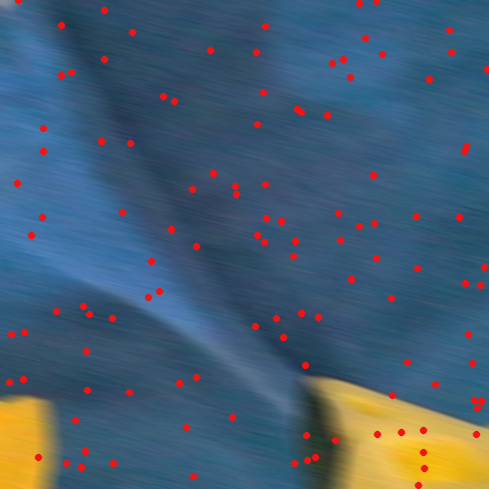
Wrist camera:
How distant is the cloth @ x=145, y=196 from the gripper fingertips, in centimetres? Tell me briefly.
Distance from the fingertips to the cloth @ x=145, y=196: 5.8 cm.

